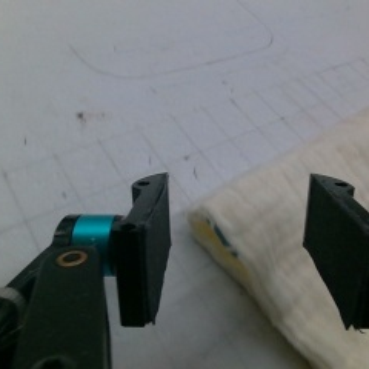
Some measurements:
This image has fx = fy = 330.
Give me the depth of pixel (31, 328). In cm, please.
about 5.1 cm
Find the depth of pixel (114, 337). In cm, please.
about 10.8 cm
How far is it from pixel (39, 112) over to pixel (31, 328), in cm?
about 12.6 cm
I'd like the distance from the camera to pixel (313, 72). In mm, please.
about 225 mm
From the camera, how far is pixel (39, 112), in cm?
about 15.6 cm
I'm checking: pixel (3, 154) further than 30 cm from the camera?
no
